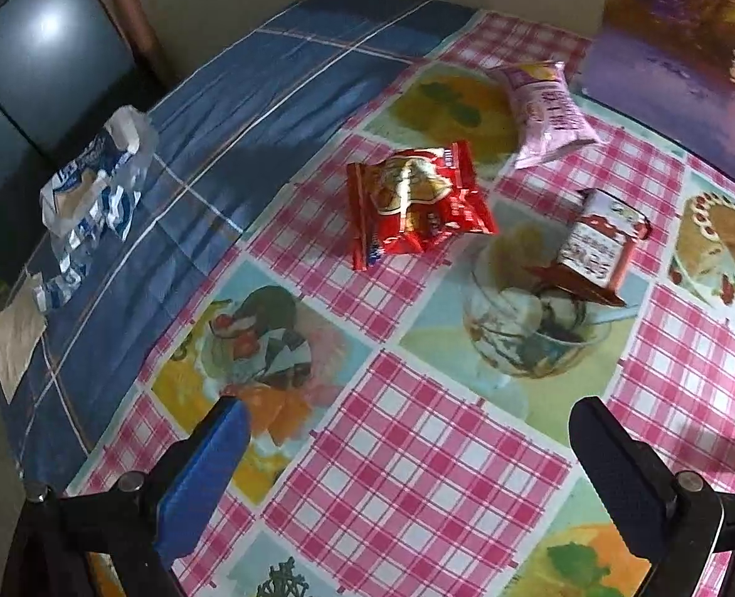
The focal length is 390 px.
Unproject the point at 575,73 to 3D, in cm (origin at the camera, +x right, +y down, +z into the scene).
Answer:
(18.9, -21.1, 27.6)

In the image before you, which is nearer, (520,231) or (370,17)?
(520,231)

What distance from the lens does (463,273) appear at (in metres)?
0.221

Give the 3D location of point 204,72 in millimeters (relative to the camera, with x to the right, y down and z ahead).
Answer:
(-219, -287, 404)

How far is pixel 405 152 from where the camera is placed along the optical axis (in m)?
0.206

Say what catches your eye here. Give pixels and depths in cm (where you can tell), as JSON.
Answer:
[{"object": "red packet", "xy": [417, 205], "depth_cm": 20.9}, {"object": "pink packet", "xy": [546, 111], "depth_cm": 21.7}, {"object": "crumpled blue-white wrapper", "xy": [89, 184], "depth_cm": 30.4}, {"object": "red-white carton pack", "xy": [597, 244], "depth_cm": 18.4}, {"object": "paper slip", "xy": [15, 338]}]

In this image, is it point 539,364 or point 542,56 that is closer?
point 539,364

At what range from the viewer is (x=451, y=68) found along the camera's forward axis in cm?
30.3

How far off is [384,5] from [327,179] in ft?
1.028

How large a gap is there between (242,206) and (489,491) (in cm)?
25.5

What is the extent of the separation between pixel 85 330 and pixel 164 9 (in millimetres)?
1088

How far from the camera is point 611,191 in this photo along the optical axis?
0.725ft

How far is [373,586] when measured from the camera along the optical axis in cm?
16.1

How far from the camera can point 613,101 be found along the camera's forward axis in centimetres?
24.5

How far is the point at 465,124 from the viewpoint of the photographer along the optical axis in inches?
10.62

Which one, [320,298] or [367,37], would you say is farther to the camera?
[367,37]

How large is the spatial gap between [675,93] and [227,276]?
373 mm

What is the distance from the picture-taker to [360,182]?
23.6cm
